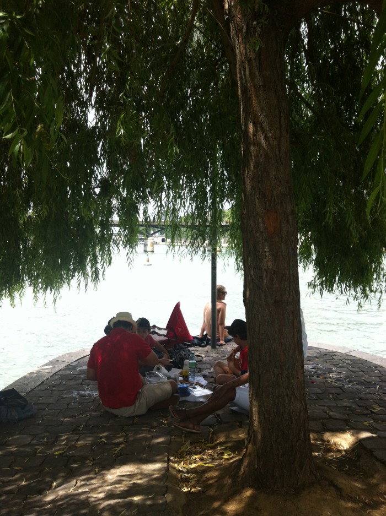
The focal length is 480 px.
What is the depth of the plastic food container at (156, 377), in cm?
649.2
